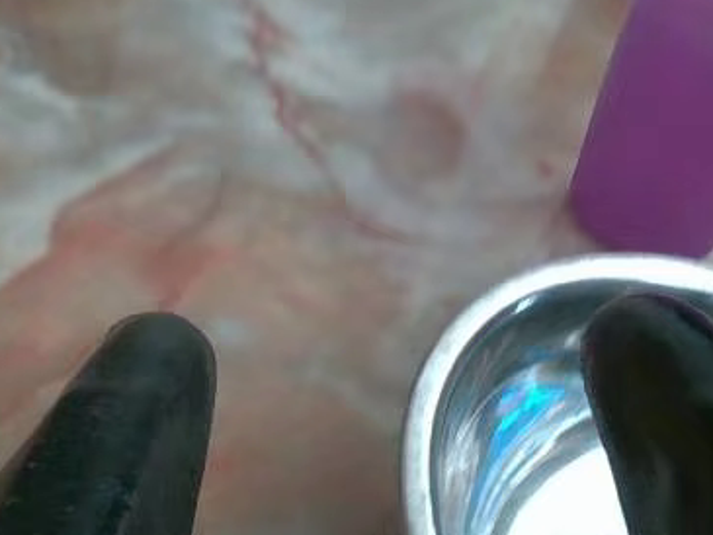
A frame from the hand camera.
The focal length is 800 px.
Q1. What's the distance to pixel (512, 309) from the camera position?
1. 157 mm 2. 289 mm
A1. 1. 157 mm

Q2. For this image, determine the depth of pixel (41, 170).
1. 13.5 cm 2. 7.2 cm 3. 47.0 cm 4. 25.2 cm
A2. 4. 25.2 cm

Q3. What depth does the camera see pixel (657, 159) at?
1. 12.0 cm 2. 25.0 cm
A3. 2. 25.0 cm

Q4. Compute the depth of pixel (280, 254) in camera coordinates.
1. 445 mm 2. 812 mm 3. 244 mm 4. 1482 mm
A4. 3. 244 mm

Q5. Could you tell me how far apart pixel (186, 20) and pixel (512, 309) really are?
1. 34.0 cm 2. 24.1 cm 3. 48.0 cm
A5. 2. 24.1 cm

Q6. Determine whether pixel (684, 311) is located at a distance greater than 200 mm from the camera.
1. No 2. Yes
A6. 1. No

